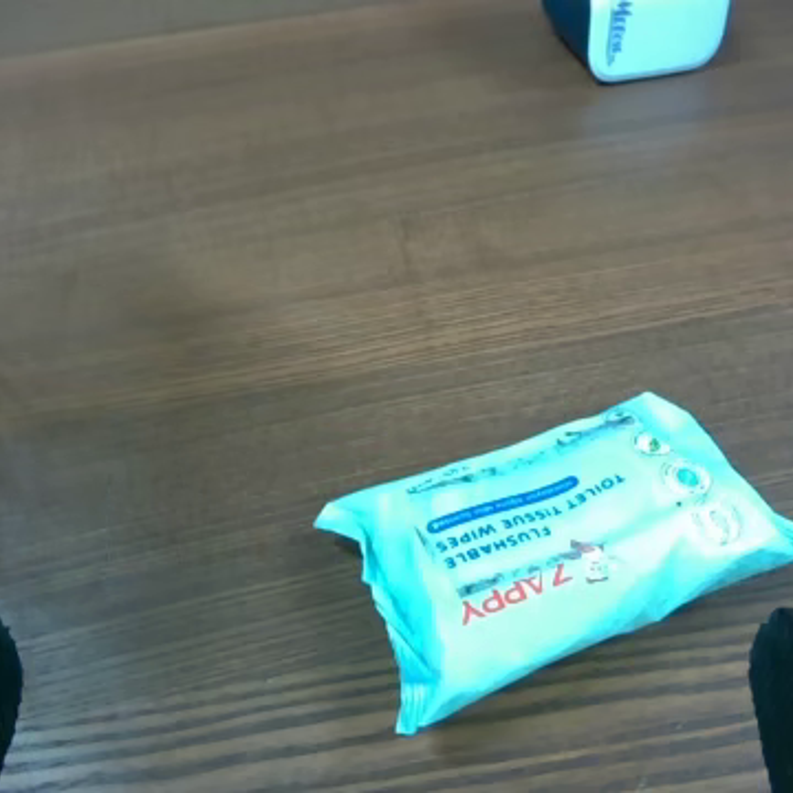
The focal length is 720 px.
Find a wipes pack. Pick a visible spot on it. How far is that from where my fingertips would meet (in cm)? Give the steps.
Where the fingertips would meet: pixel (381, 651), depth ≈ 9.5 cm
Wipes pack: pixel (547, 542), depth ≈ 20.6 cm
Forward = object depth − fingertip depth = 20.6 − 9.5 = 11.1 cm
Right of the fingertips ≈ 4.7 cm
Down from the fingertips ≈ 0.8 cm
Total distance = √(forward² + right² + down²) = √(11.1² + 4.7² + 0.8²) = 12.1 cm
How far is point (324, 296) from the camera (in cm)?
33.3
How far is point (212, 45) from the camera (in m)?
0.523
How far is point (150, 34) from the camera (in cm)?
54.1
